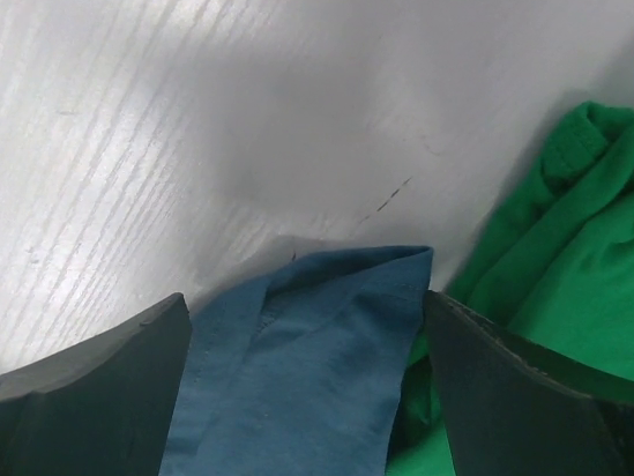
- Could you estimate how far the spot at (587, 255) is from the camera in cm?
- 12.7 cm.
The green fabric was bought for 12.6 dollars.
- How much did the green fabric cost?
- 12.6 dollars
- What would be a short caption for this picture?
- Gripper reaching around blue fabric
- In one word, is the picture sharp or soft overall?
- Soft
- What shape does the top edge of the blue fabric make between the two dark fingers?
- A raised, slanting fold
